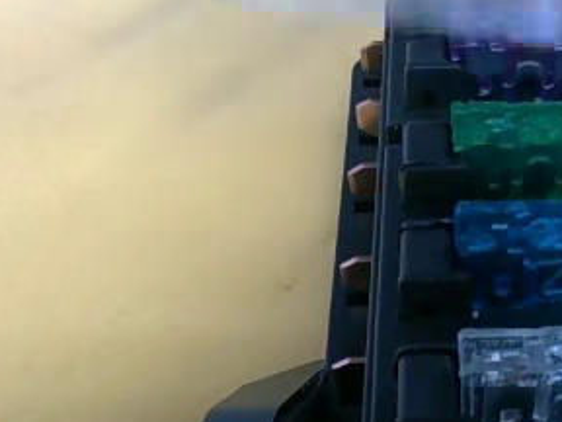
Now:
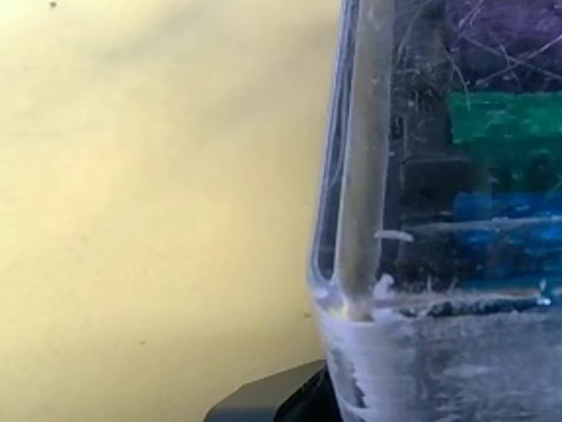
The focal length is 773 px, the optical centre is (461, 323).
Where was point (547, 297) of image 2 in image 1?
moved
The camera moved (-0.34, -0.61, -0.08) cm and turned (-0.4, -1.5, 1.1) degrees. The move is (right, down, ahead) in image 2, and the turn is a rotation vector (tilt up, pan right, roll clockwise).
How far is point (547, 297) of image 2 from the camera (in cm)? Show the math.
Match in image 1: it moved, so can't triangulate
Estimated depth ≈ 5.8 cm
